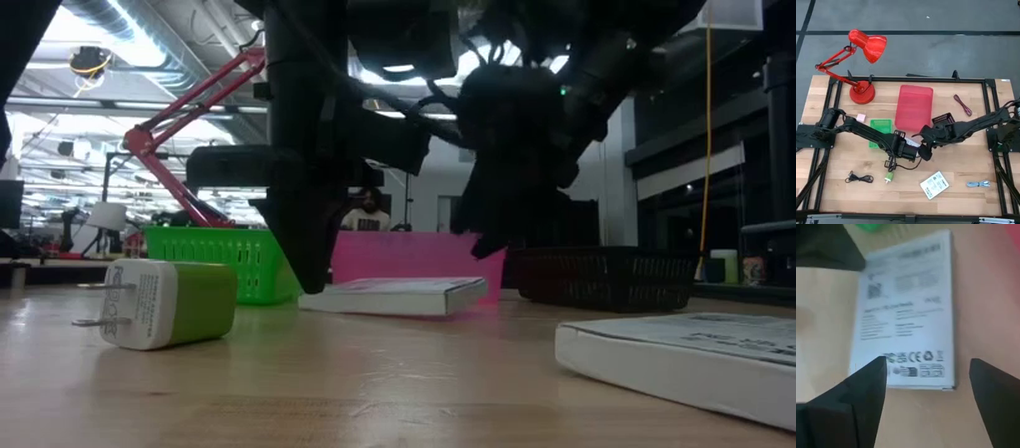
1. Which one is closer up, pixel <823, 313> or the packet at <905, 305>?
Pretty sure it's the packet at <905, 305>.
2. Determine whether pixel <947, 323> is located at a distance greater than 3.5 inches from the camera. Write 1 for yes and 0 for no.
1
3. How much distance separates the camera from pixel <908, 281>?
Roughly 6.1 inches from the viewpoint.
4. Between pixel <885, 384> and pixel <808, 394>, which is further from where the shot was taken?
Pixel <808, 394> is deeper.
